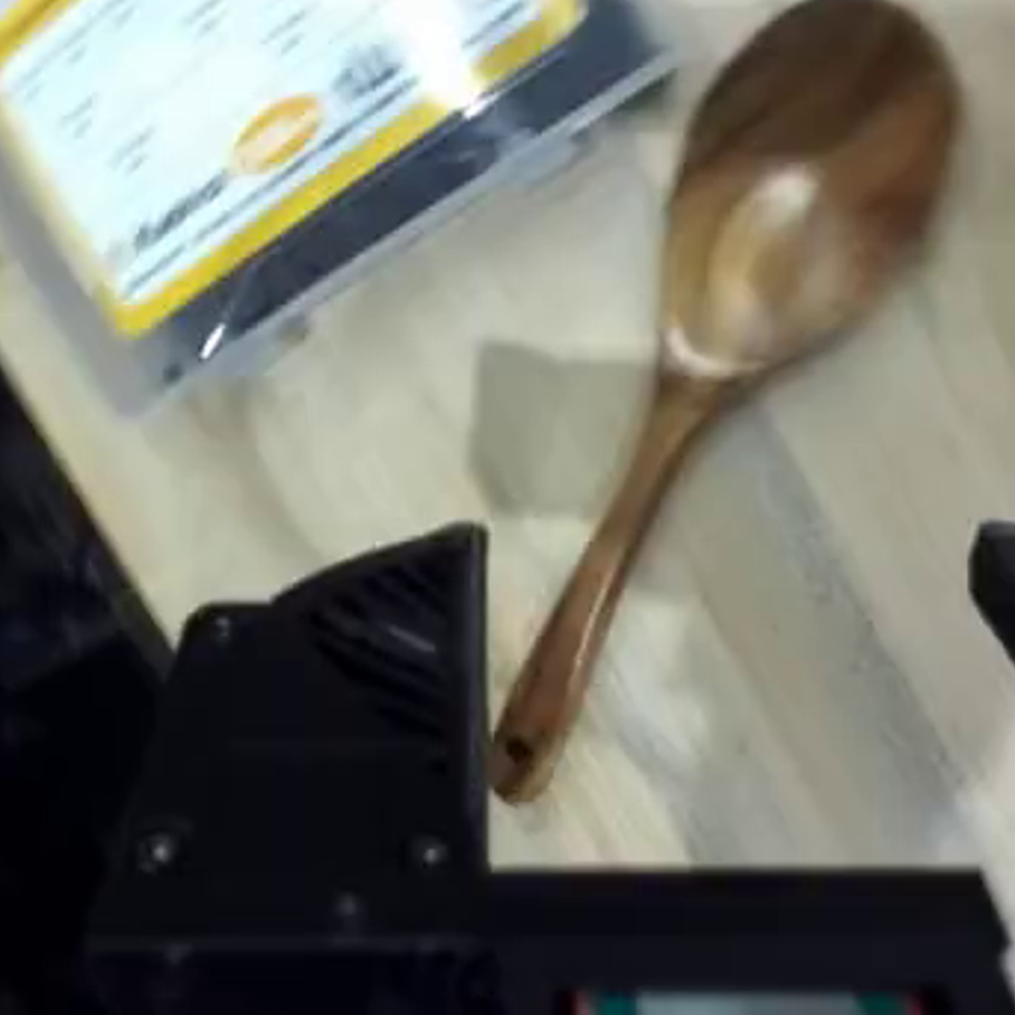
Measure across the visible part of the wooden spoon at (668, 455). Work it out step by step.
True span ≈ 25.3 cm
Edge pixels: (500, 792), (893, 6)
Span in pixels = √((893 − 500)² + (792 − 6)²) = 879 px
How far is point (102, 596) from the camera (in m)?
1.501
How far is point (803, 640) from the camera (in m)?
0.332
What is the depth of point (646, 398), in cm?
32.9
